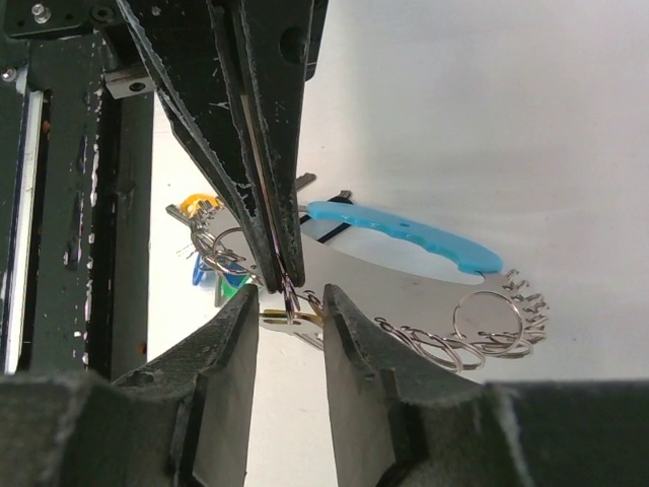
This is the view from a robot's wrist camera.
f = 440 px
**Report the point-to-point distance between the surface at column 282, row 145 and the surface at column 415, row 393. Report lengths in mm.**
Roughly 83mm.

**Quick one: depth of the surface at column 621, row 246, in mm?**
Depth: 273mm.

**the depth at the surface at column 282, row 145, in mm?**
It's about 127mm away.

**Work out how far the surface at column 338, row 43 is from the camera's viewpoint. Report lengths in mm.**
The surface at column 338, row 43 sits about 312mm away.

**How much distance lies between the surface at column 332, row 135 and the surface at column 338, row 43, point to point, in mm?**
That's roughly 71mm.

